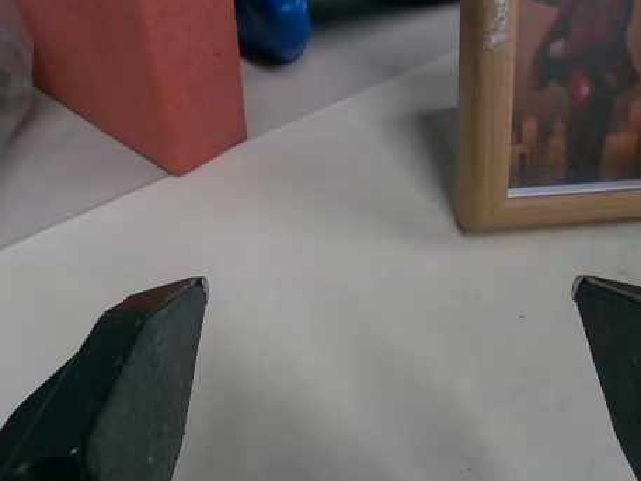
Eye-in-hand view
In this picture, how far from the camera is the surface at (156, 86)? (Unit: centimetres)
25.4 centimetres.
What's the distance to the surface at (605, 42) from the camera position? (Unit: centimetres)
22.5 centimetres.
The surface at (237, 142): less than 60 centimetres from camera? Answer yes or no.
Yes.
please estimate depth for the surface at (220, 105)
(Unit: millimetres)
284 millimetres.
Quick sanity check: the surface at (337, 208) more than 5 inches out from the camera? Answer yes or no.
Yes.
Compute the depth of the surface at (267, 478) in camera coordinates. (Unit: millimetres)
169 millimetres.
